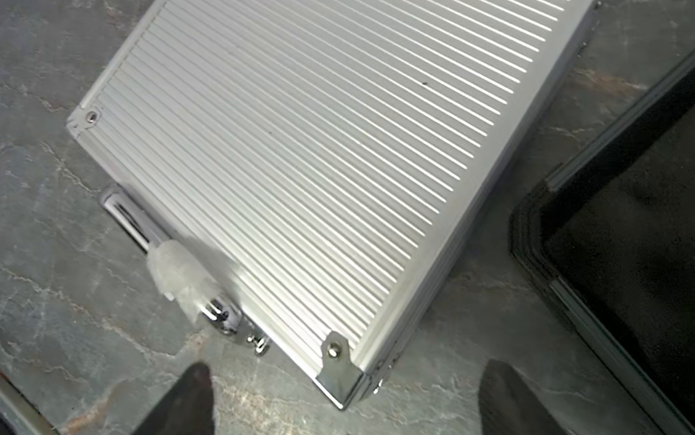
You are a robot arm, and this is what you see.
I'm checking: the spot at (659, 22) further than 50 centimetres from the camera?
no
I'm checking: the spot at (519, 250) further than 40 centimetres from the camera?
no
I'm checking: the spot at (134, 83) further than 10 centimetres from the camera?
yes
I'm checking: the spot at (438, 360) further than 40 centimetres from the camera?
no
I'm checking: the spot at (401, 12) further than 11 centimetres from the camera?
yes
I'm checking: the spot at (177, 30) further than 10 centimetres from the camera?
yes
